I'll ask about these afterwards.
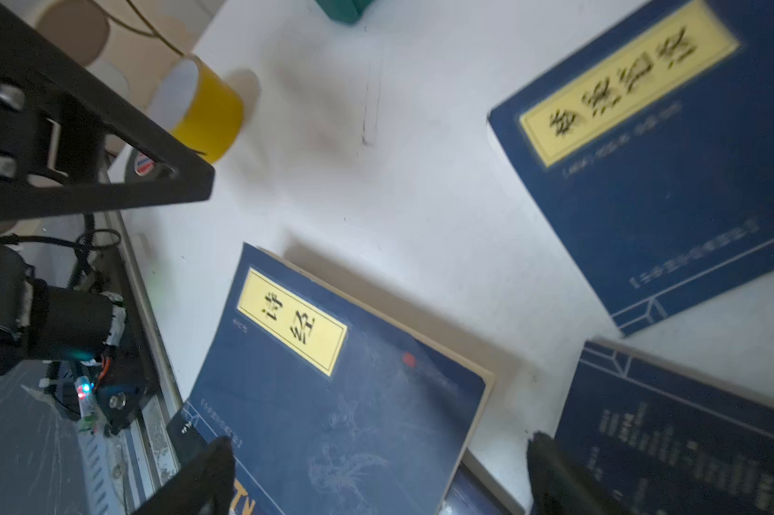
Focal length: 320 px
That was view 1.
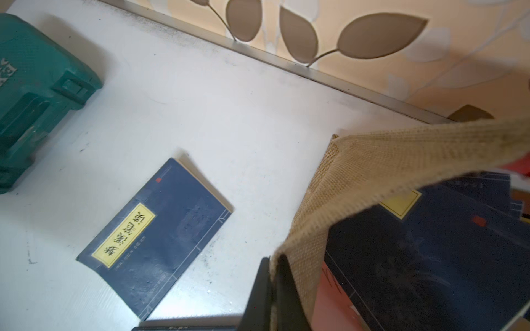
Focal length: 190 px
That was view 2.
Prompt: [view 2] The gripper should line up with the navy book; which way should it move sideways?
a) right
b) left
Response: b

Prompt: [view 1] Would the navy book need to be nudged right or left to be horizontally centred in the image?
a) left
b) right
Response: a

